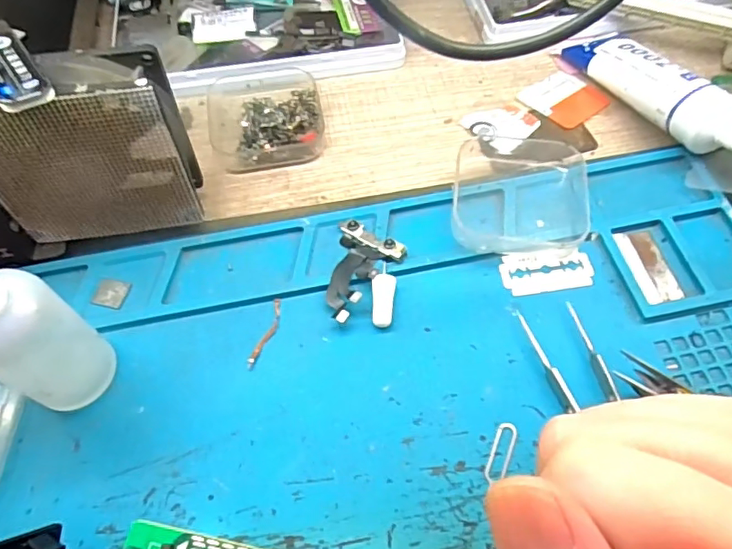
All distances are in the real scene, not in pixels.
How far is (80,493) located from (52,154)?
13.3 centimetres

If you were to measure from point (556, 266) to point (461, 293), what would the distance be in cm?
4.8

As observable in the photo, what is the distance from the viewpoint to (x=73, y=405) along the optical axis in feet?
0.725

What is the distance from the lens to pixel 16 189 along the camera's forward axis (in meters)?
0.226

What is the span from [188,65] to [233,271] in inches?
6.24

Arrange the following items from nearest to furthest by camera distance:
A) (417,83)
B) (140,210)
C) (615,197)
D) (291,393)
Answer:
(291,393) < (140,210) < (615,197) < (417,83)

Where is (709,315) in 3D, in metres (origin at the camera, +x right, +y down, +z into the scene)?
(0.154, 0.019, 0.242)

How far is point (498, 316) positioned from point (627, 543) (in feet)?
0.494

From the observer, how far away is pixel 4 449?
214mm

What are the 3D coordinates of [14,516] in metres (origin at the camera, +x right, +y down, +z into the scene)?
(-0.132, 0.091, 0.201)

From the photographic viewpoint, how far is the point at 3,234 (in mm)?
239

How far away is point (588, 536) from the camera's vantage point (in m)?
0.096

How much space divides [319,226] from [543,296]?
11.1cm

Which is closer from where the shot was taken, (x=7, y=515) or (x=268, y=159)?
(x=7, y=515)

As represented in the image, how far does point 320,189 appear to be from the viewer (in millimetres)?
288

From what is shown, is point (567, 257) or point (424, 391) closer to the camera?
point (424, 391)

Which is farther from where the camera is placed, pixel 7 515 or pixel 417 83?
pixel 417 83

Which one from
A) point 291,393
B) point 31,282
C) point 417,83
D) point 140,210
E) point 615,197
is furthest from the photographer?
point 417,83

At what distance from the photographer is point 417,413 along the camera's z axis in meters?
0.222

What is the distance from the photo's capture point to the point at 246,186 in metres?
0.289

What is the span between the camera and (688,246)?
25.8 cm

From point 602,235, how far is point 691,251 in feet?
0.136

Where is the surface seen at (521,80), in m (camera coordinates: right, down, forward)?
(0.095, -0.118, 0.328)
